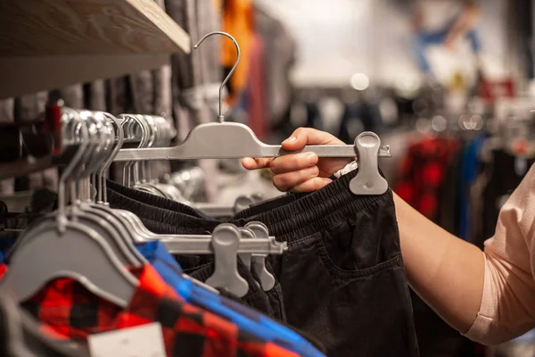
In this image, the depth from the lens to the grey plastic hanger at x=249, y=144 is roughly 102 centimetres.
